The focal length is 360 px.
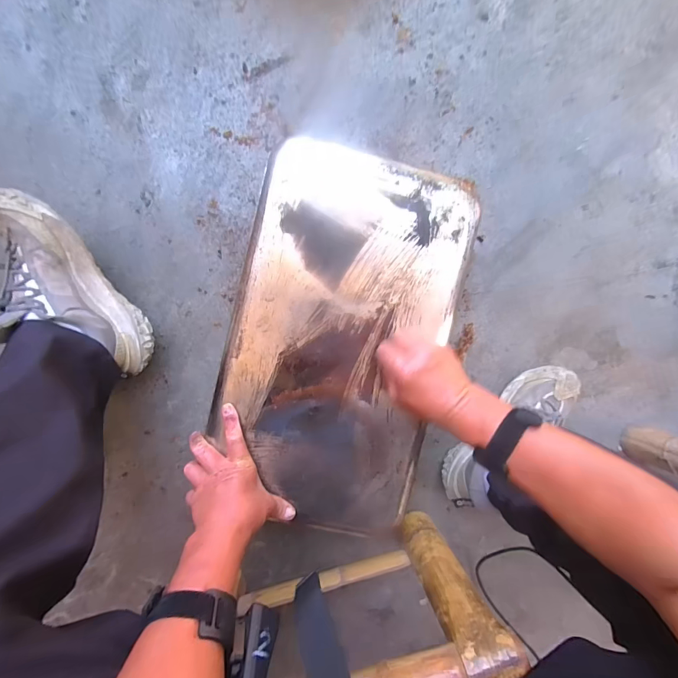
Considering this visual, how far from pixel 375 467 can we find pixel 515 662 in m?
0.242

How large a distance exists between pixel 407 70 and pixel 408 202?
0.313 meters

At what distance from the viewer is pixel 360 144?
1.958ft

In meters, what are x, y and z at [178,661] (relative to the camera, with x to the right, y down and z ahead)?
(-0.115, 0.232, 0.261)

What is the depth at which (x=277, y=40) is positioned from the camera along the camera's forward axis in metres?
0.588

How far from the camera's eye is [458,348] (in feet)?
2.145

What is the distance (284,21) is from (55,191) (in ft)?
1.494

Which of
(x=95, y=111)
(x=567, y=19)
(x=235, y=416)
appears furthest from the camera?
(x=567, y=19)

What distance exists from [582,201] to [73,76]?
87.0 centimetres

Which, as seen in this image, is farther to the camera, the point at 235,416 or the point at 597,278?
the point at 597,278

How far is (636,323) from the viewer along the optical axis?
2.249ft

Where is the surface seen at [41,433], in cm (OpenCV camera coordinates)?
(-29.7, 9.5, 36.3)

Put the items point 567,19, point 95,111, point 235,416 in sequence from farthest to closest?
1. point 567,19
2. point 95,111
3. point 235,416

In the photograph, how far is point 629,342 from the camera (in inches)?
26.99

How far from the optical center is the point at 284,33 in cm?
58.8

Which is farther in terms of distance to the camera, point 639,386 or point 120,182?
point 639,386

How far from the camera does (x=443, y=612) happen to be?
0.459m

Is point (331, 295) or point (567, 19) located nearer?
point (331, 295)

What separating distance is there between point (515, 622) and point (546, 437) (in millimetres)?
558

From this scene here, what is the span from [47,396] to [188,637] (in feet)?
0.915

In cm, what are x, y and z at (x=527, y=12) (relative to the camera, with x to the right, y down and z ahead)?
(32.5, -56.1, 62.5)

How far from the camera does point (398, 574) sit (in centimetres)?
66.9

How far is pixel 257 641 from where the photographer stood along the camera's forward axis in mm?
324
